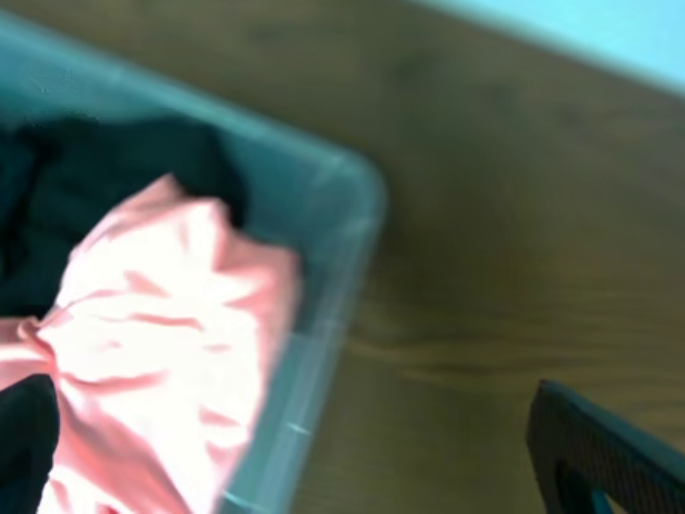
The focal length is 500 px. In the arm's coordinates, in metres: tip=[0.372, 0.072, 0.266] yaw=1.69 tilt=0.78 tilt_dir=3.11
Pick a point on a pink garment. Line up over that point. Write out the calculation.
Pink garment: pixel (157, 339)
Going straight down, the gripper lands at: (243, 412)
Error right in the picture ≈ -0.044 m
Error up in the picture ≈ 0.034 m
Picture right, in the arm's axes = (cos(yaw), sin(yaw)) = (cos(1.69), sin(1.69)) = (-0.119, 0.993)
Picture up, in the arm's axes = (-sin(yaw), cos(yaw)) = (-0.993, -0.119)
Move = error right × picture right + error up × picture up = -0.044 × (-0.119, 0.993) + 0.034 × (-0.993, -0.119) = (-0.029, -0.048) m
New position = tip + move = (0.372, 0.072) + (-0.029, -0.048) = (0.343, 0.024) m
Length of the move = √((-0.029)² + (-0.048)²) = 0.056 m
Lined up to begin with (within 0.02 m)? 0.056 ≥ 0.02, so no
